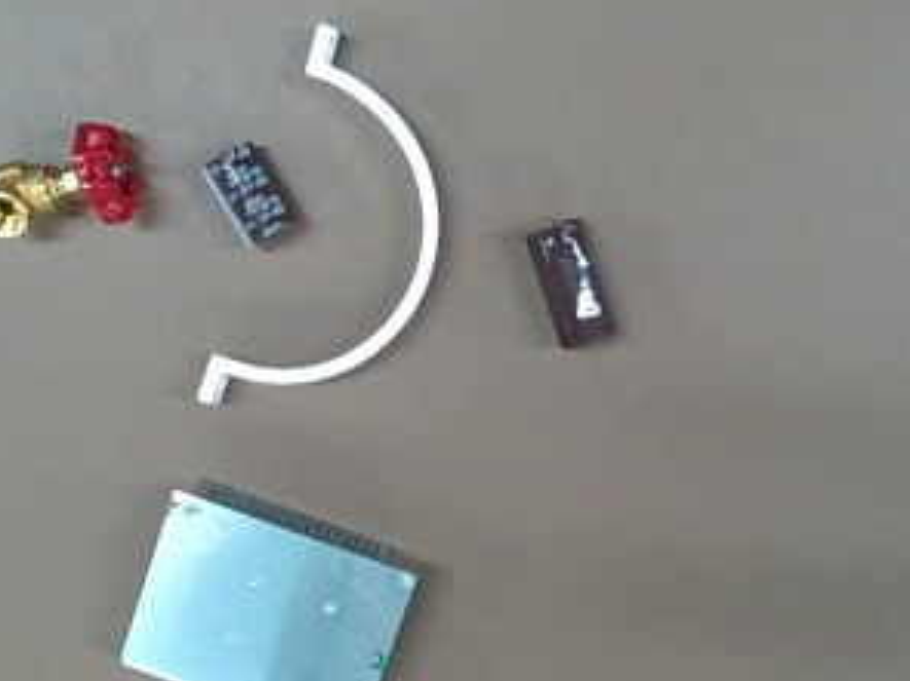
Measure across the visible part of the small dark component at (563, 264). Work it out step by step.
Physical span ≈ 6.1 cm
Opposite edges: (550, 222), (588, 339)
Apparent span = √((588 - 550)² + (339 - 222)²) = 123 px
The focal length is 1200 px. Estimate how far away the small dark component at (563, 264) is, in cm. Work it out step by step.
Depth = focal length × physical span / apparent span = 1200 × 6.1 / 123 = 59.5 cm
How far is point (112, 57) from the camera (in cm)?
60.6
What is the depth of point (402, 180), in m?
0.611
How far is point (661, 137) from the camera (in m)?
0.604
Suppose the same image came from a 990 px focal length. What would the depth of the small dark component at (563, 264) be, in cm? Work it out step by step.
Depth = focal length × physical span / apparent span = 990 × 6.1 / 123 = 49.1 cm
